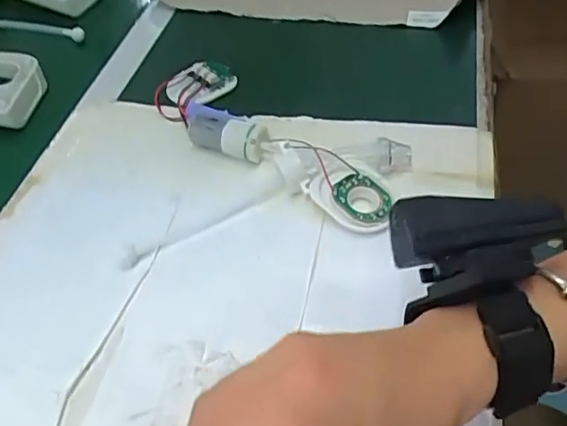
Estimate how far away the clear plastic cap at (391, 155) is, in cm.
39.9
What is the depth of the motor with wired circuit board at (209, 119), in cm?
45.2
